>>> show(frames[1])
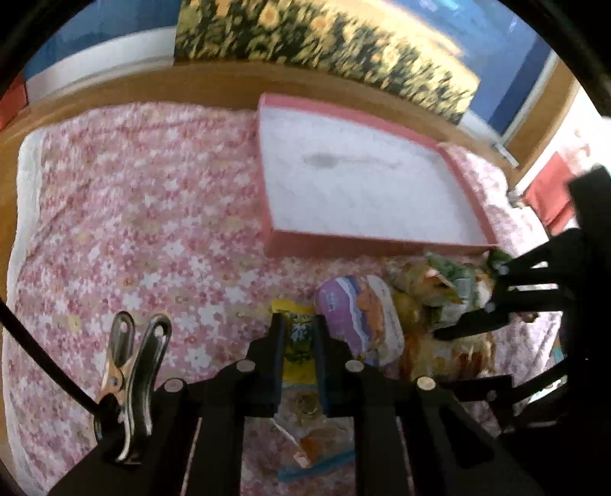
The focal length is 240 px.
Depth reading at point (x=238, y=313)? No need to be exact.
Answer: Estimated at 125 millimeters.
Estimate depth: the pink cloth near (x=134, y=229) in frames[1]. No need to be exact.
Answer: Estimated at 128 millimeters.
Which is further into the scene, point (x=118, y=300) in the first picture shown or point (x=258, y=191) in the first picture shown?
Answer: Point (x=258, y=191) in the first picture shown sits farther back.
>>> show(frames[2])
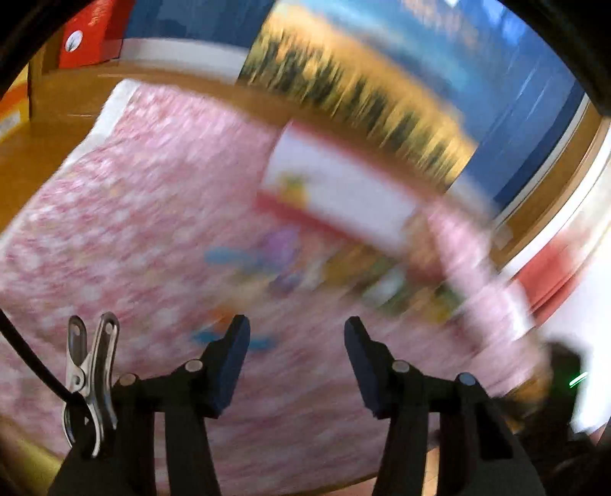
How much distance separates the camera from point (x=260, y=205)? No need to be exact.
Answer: That's 220 millimeters.
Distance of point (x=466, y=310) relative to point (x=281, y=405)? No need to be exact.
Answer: Looks like 309 millimeters.
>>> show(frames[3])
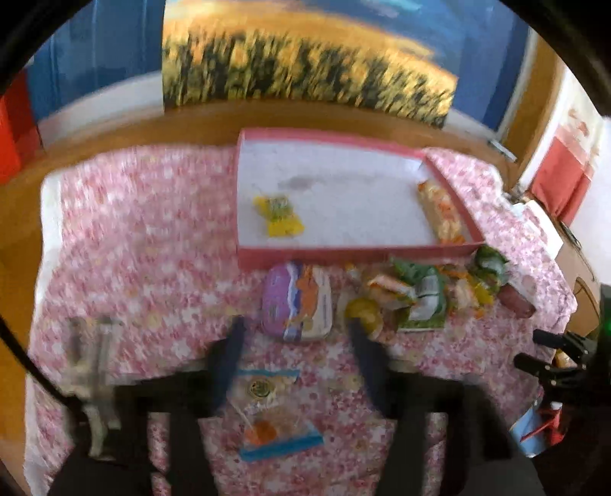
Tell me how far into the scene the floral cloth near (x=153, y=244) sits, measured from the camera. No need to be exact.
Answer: Maybe 179 millimeters.
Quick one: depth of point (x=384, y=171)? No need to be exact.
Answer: Roughly 292 millimeters.
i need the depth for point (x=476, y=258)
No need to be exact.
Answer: Estimated at 220 millimeters.
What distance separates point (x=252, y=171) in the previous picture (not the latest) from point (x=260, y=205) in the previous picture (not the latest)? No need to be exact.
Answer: roughly 72 millimeters
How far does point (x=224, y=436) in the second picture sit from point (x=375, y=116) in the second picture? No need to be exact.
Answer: It comes to 469 millimeters.
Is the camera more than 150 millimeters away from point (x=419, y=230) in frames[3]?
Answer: yep
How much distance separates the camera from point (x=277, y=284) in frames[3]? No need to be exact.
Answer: 166 millimeters from the camera.
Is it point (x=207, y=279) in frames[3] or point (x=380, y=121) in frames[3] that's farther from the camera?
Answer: Point (x=380, y=121) in frames[3] lies farther out.
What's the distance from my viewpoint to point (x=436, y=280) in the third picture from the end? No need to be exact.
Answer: Point (x=436, y=280) in the third picture from the end sits about 136 millimeters away.
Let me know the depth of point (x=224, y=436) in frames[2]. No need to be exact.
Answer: Somewhere near 97 millimeters.
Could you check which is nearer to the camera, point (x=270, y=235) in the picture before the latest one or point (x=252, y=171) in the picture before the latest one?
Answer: It's point (x=270, y=235) in the picture before the latest one.
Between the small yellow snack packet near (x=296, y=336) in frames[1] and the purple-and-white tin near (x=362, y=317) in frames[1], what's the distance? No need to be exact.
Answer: It comes to 41 millimeters.
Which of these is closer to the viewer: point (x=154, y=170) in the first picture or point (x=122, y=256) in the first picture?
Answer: Point (x=122, y=256) in the first picture is in front.
